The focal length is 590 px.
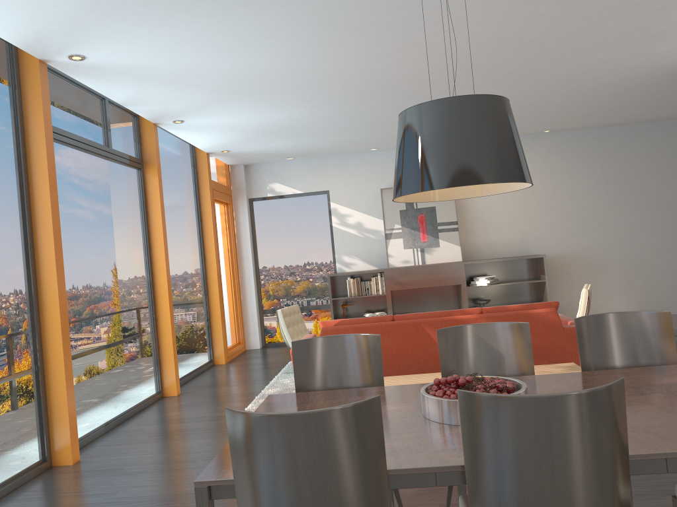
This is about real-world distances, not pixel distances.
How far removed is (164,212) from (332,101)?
2.33m

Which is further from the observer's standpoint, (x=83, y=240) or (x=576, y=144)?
(x=576, y=144)

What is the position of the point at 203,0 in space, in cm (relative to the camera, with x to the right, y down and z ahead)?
(-88, -162, 383)

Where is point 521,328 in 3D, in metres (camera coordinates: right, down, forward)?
(0.95, 0.42, 3.04)

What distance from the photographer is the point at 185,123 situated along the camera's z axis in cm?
689

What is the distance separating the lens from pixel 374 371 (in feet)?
10.2

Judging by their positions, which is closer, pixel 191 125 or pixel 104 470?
pixel 104 470

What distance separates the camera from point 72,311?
5.04 meters

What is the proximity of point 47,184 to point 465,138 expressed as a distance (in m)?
3.60

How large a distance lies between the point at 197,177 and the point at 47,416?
481 cm

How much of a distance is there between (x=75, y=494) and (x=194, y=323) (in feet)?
13.9

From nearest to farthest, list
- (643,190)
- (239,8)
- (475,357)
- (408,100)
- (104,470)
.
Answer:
(475,357), (239,8), (104,470), (408,100), (643,190)

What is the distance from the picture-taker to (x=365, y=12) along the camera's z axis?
4254 mm

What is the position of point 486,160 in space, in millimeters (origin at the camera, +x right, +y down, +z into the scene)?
(543, -324, 2147)

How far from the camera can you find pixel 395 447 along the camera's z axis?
202 cm

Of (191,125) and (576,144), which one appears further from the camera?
(576,144)

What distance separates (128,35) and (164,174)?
10.9 ft

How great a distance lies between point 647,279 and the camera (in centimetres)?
951

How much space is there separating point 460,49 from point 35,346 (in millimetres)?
4302

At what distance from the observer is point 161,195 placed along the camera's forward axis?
22.3 feet

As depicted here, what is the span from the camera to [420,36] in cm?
483

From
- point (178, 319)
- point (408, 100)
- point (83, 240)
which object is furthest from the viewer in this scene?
point (178, 319)

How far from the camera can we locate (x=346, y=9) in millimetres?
4170
